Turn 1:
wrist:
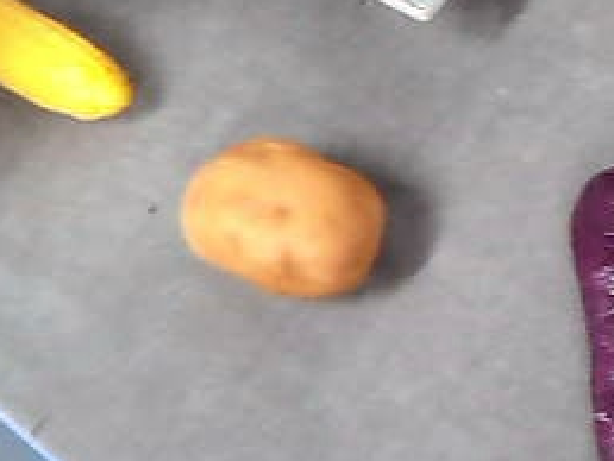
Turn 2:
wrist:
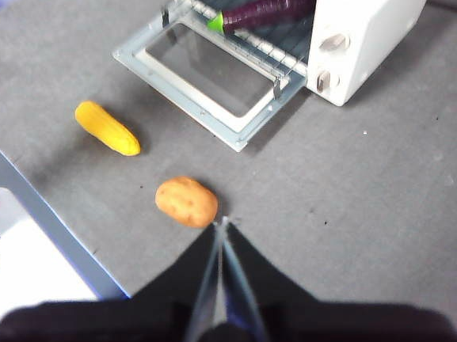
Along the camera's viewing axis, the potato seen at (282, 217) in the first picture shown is 16.8 inches out.
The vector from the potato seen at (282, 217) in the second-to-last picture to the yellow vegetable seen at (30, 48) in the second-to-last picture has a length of 7.3 inches.
